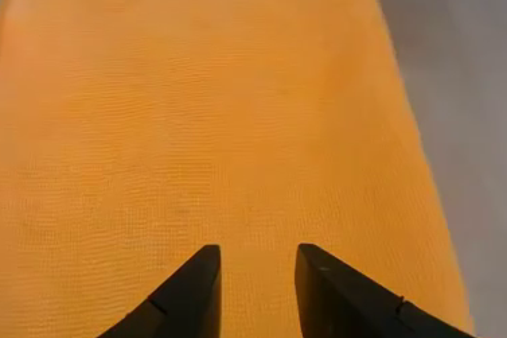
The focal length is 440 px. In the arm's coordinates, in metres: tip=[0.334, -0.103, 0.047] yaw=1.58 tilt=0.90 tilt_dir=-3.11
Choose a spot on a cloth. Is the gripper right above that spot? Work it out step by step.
Cloth: at (199, 125)
Going straight down, the gripper lands at: (249, 320)
Error right in the picture ≈ -0.018 m
Error up in the picture ≈ 0.085 m
Picture right, in the arm's axes = (cos(yaw), sin(yaw)) = (cos(1.58), sin(1.58)) = (-0.009, 1.000)
Picture up, in the arm's axes = (-sin(yaw), cos(yaw)) = (-1.000, -0.009)
Move = error right * picture right + error up * picture up = -0.018 * (-0.009, 1.000) + 0.085 * (-1.000, -0.009) = (-0.085, -0.019) m
New position = tip + move = (0.334, -0.103) + (-0.085, -0.019) = (0.249, -0.122) m
Distance to move = sqrt((-0.085)^2 + (-0.019)^2) = 0.087 m
Lined up (within 0.02 m)? 0.087 >= 0.02, so no
